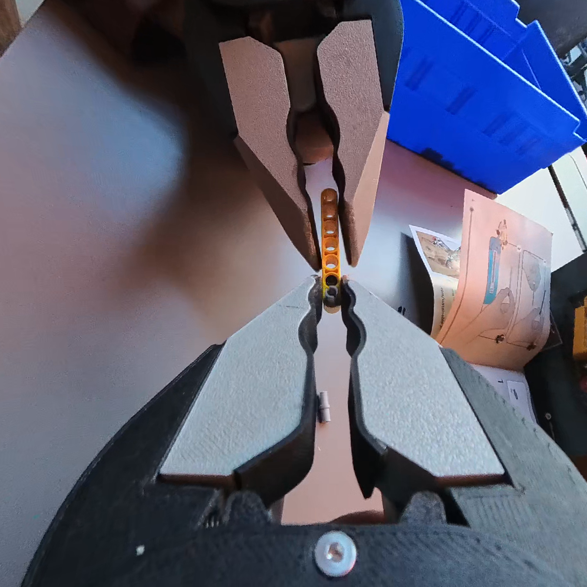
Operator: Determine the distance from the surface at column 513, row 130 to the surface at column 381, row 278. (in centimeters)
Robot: Approx. 20.8 centimeters
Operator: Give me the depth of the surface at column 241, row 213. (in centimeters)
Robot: Approx. 22.8 centimeters
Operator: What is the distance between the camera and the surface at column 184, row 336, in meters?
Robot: Approx. 0.178 meters
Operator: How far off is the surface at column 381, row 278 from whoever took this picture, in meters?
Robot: Approx. 0.252 meters
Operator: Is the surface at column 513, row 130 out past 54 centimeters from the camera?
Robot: No
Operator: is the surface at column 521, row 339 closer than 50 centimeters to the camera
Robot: Yes
